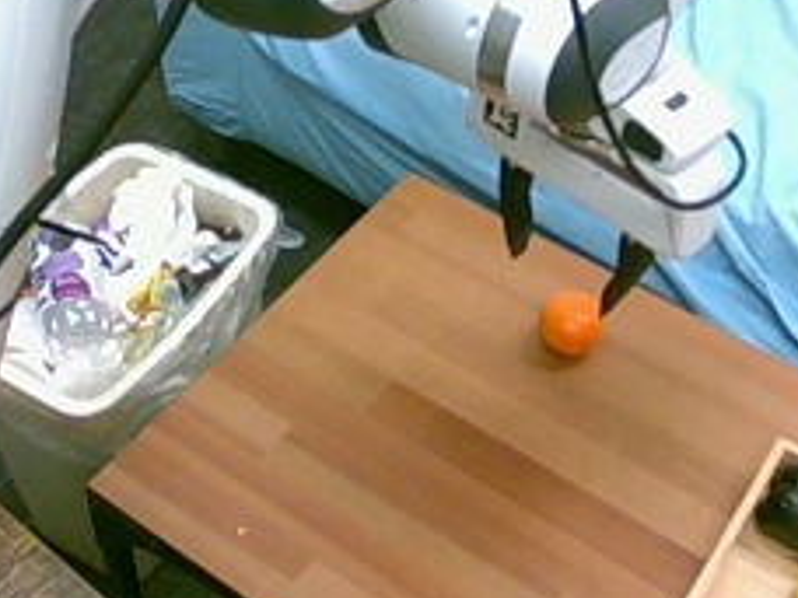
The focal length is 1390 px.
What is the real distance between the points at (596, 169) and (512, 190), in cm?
10.1
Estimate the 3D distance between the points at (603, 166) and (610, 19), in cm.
18.6
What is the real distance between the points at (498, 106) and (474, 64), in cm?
19.1
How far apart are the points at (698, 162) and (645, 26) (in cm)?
13.8
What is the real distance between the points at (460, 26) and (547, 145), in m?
0.197
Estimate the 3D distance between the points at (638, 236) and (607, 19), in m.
0.227
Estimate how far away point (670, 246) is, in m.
0.920
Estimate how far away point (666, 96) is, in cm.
88.4
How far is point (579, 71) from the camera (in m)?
0.772
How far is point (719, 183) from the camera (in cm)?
90.2
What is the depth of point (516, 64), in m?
0.784
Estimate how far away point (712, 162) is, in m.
0.894
